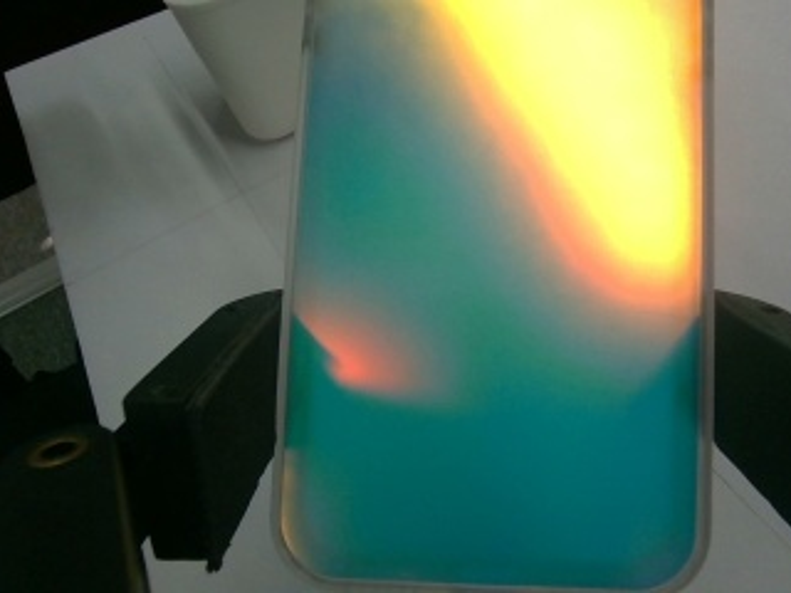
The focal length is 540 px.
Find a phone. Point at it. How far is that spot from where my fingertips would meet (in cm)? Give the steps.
Where the fingertips would meet: pixel (484, 327), depth: about 11.2 cm
Phone: pixel (500, 307), depth: about 8.2 cm
Ahead = object depth - fingertip depth = 8.2 - 11.2 = -3.0 cm
Right of the fingertips: about 0.0 cm
Down from the fingertips: about -0.5 cm
Total distance = sqrt(ahead^2 + right^2 + down^2) = sqrt((-3.0)^2 + 0.0^2 + (-0.5)^2) = 3.0 cm
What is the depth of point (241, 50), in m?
0.27
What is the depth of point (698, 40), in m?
0.09
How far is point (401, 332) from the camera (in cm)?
8.2
